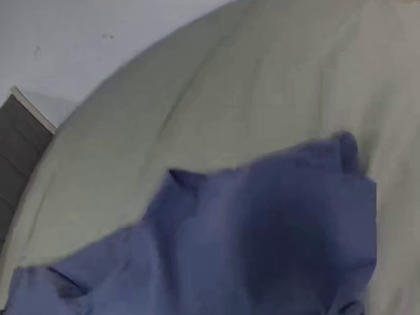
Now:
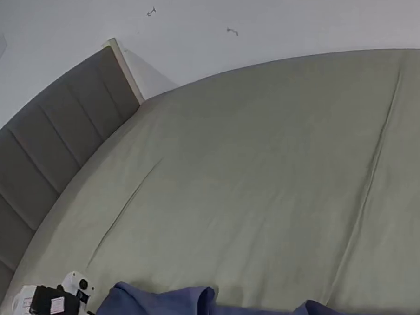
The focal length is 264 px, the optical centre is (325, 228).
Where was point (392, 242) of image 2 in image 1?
[189, 138]
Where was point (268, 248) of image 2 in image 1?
[107, 189]
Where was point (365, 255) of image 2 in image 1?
[166, 158]
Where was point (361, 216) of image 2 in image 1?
[171, 129]
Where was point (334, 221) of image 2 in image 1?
[151, 144]
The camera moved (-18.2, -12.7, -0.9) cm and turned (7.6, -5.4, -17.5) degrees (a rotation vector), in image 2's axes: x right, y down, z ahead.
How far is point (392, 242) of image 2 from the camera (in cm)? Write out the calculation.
In image 1: (189, 138)
Lens distortion: too large to triangulate
Depth ≈ 31.3 cm
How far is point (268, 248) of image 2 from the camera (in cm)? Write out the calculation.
In image 1: (107, 189)
Lens distortion: too large to triangulate
Depth ≈ 33.6 cm
